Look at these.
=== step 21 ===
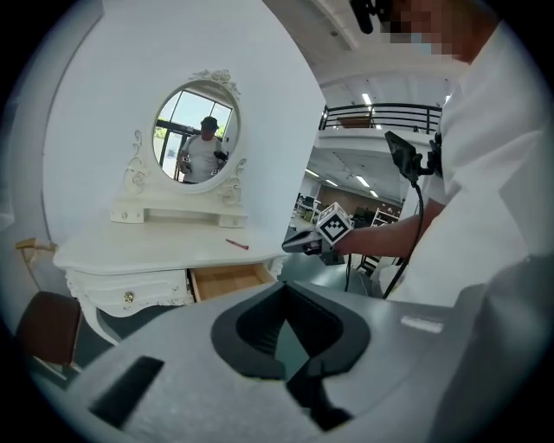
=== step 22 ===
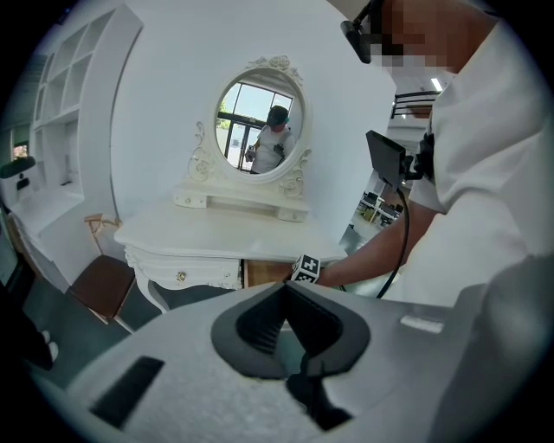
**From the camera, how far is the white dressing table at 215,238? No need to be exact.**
459 mm

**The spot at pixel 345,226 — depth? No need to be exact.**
1093 mm

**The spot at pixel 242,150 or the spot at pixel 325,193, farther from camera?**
the spot at pixel 325,193

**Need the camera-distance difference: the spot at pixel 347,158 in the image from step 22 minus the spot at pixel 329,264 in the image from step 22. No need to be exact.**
202 mm

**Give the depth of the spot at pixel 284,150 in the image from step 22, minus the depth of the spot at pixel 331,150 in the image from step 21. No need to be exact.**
-2468 mm

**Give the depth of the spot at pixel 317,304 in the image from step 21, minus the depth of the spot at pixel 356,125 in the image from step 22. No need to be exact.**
-602 mm

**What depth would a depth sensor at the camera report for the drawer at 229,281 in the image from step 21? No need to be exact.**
530 mm

